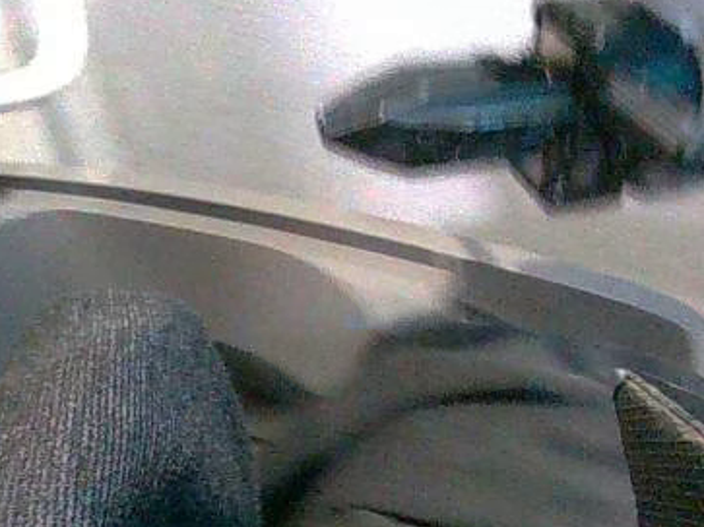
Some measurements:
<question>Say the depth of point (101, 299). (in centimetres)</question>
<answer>12.3 cm</answer>
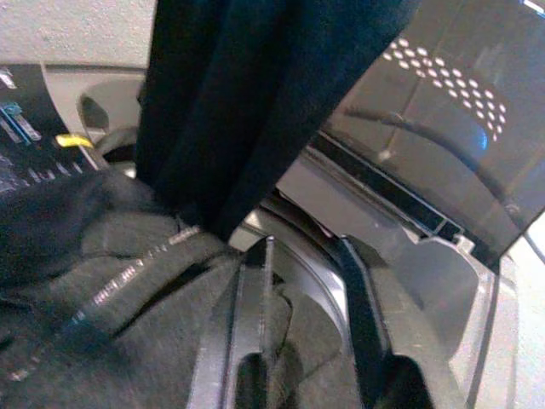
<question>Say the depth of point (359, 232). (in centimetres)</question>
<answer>45.4 cm</answer>
